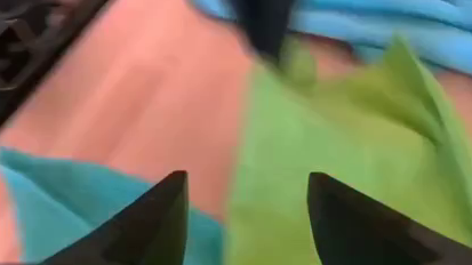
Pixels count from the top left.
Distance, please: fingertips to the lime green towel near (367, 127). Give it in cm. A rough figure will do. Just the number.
19

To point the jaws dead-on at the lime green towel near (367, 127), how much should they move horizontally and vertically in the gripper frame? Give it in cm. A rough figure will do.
right: 9, then down: 3

